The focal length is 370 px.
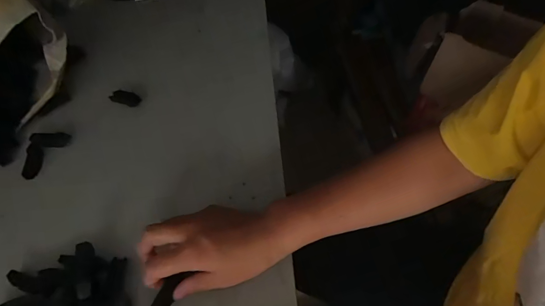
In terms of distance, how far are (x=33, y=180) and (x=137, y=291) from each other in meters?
0.23

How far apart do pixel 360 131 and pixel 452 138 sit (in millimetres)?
760

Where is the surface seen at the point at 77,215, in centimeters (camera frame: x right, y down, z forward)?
(-22.3, 7.2, 42.3)

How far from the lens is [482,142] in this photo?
298mm

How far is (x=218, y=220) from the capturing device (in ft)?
1.11

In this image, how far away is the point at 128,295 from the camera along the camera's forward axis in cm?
35.5

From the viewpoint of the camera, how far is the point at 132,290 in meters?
0.36

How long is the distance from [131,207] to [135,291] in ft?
0.33

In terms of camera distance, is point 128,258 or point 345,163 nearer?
point 128,258

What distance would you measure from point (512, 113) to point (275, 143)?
262 mm

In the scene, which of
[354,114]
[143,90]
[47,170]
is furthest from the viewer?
[354,114]

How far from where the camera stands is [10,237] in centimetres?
41.5

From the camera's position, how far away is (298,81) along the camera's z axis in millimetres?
1287

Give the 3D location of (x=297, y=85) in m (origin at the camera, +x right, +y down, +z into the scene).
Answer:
(0.086, -0.238, 1.299)

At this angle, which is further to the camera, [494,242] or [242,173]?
[242,173]

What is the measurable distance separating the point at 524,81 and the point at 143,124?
45.2cm

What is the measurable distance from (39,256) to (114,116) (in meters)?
0.22

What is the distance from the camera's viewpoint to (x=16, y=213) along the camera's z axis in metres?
0.44

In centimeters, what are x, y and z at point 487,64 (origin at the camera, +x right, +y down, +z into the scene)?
(30.6, -12.6, 52.6)

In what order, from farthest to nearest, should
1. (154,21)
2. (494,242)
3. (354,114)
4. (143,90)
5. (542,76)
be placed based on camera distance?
(354,114)
(154,21)
(143,90)
(494,242)
(542,76)

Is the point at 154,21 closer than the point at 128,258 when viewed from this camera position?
No

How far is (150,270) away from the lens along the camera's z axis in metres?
0.32

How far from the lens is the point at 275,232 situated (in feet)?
1.10
